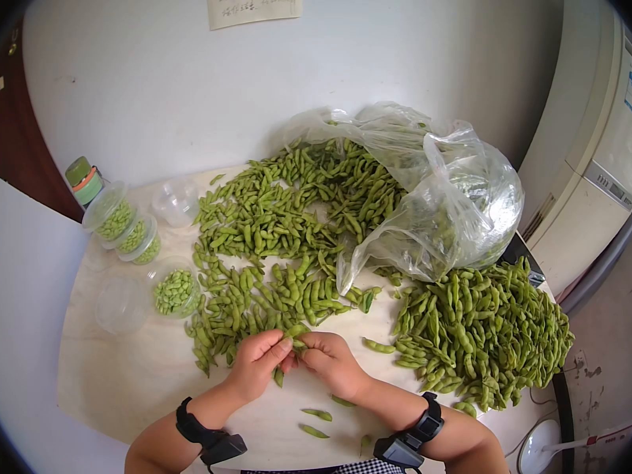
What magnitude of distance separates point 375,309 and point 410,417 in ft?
0.624

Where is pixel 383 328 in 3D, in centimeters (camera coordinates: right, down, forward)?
(10.7, 14.5, 35.7)

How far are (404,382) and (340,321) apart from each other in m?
0.143

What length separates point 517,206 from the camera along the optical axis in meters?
0.306

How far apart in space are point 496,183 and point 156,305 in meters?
0.608

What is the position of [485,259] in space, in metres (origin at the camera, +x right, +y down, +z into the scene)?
(0.303, 0.041, 0.356)

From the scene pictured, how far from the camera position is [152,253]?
427 mm

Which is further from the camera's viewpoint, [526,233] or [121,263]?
[526,233]

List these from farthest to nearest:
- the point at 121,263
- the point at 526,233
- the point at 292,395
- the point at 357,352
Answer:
the point at 526,233 > the point at 121,263 > the point at 357,352 > the point at 292,395

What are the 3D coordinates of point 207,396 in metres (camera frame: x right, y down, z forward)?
(-0.140, 0.203, 0.238)

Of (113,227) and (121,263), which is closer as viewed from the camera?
(113,227)

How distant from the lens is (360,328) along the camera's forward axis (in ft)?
1.182

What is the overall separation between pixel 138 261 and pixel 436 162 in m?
0.577

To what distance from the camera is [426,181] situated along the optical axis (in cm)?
31.4

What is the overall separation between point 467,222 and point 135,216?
1.753 ft

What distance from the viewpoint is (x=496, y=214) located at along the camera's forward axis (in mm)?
300

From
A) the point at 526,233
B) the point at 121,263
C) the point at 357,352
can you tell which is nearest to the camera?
the point at 357,352

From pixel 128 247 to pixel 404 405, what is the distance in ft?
1.690

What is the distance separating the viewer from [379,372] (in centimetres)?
31.5

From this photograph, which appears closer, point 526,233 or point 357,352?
point 357,352

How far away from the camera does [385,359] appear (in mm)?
323

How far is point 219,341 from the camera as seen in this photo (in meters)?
0.338

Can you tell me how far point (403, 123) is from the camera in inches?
20.63
